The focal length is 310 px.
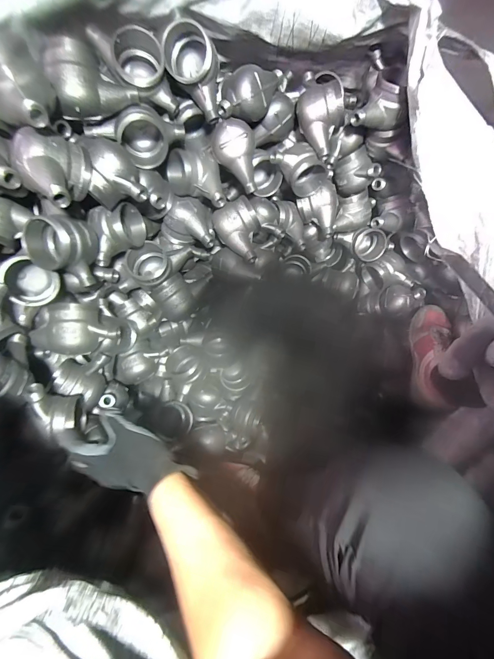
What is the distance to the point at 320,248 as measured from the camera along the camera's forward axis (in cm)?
76.6

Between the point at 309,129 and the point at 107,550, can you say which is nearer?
the point at 107,550

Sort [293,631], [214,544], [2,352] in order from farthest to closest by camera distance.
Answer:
[2,352] > [214,544] > [293,631]

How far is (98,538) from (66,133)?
0.62 metres

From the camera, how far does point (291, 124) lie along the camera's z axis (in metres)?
0.63

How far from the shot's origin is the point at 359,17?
493mm

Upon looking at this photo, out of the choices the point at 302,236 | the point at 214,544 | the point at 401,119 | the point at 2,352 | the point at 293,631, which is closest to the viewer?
the point at 293,631

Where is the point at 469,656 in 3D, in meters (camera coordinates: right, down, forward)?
(0.134, 0.197, 0.182)

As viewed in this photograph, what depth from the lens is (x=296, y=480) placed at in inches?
22.17

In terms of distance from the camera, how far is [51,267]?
47.7cm

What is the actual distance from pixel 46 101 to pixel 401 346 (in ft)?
2.54

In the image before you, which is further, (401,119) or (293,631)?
(401,119)

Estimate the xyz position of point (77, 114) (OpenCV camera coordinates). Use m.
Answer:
(-0.251, -0.318, 0.461)

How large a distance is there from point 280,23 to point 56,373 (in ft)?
2.36

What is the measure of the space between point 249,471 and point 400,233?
2.210 ft

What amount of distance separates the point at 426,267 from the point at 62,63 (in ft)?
2.66

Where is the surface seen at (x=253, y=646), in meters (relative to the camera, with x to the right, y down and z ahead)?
(0.005, 0.214, 0.204)

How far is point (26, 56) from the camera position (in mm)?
391

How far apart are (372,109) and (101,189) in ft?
1.63

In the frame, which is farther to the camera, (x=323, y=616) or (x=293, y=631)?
(x=323, y=616)

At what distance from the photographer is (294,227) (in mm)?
701

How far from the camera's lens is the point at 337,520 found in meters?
0.22

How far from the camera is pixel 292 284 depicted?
78.9cm
